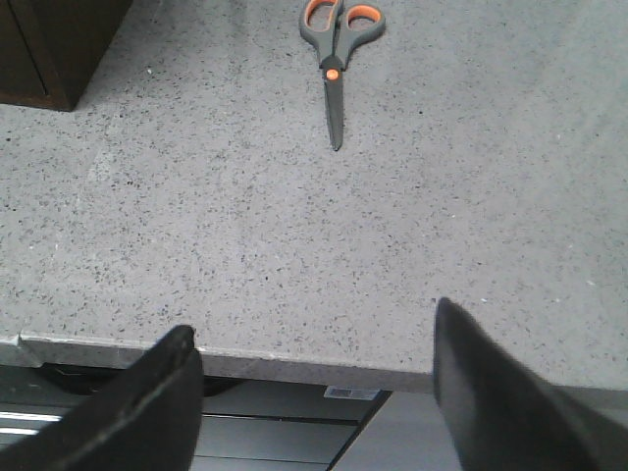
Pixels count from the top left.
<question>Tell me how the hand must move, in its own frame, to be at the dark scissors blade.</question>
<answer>1.4 centimeters right, 2.4 centimeters up, 29.5 centimeters forward</answer>
